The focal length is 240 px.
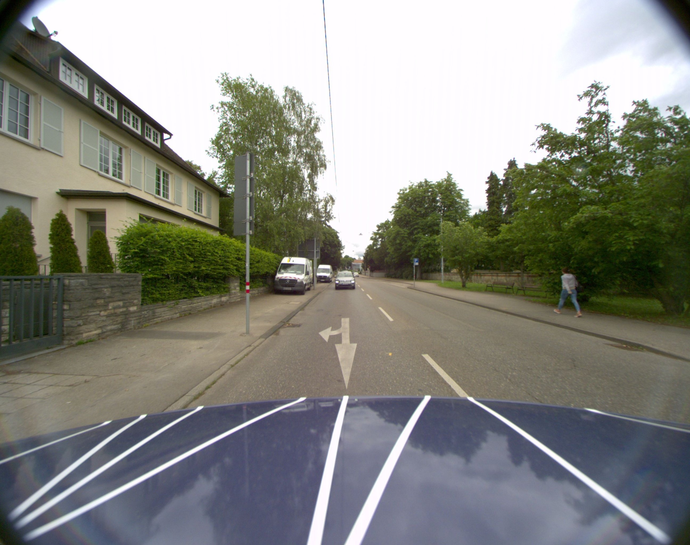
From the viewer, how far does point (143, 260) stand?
20.7 feet

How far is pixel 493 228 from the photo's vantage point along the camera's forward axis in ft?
131

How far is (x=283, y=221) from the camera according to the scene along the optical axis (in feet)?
55.6

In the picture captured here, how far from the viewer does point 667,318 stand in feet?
25.4

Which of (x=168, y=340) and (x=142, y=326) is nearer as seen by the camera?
(x=168, y=340)

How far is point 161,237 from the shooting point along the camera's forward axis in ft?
22.4

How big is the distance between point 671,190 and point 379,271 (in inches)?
2794

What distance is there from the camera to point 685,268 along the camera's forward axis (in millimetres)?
7081

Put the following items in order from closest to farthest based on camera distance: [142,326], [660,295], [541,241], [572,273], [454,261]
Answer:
[142,326]
[660,295]
[572,273]
[541,241]
[454,261]

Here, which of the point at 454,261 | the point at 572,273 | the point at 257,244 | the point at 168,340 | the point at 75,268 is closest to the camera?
the point at 168,340

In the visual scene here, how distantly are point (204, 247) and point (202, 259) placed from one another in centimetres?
43

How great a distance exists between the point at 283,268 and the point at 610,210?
1644cm

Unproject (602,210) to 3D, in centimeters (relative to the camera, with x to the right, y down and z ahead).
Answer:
(780, -197, 738)

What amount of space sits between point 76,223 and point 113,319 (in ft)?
20.2

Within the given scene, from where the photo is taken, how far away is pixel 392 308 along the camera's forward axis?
37.8ft

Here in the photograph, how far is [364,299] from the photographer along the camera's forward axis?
1596 centimetres

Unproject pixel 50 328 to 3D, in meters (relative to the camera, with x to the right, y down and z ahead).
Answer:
(-5.60, 1.01, 4.59)

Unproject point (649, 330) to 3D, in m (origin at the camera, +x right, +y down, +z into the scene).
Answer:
(9.39, 1.73, 7.51)

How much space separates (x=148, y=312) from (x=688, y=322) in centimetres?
1582

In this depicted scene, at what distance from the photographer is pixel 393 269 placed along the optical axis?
54.6 metres

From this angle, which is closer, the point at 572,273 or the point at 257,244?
the point at 572,273

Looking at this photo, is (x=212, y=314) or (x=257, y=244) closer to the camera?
(x=212, y=314)

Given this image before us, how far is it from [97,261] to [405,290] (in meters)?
23.7
